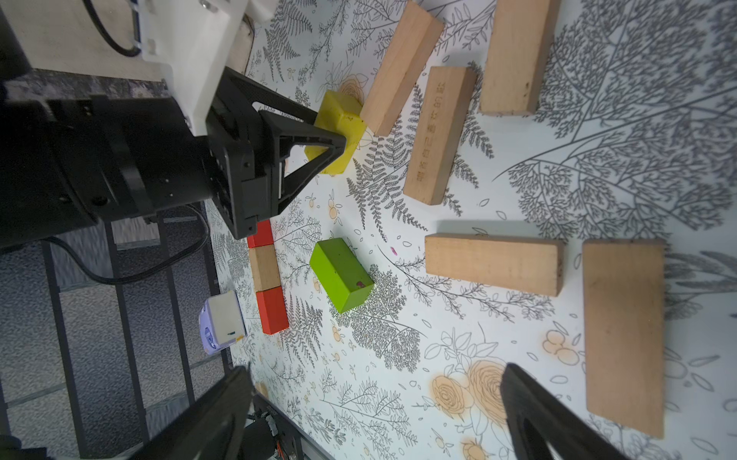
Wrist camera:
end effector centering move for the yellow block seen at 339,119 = left 28 millimetres, up 71 millimetres
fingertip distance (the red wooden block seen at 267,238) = 335 millimetres
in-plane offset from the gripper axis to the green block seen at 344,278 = left 26 millimetres, down 50 millimetres
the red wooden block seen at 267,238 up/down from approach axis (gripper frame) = down 94 millimetres
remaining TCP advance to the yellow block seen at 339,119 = 160 millimetres
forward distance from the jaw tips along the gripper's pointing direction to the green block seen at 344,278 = 125 millimetres
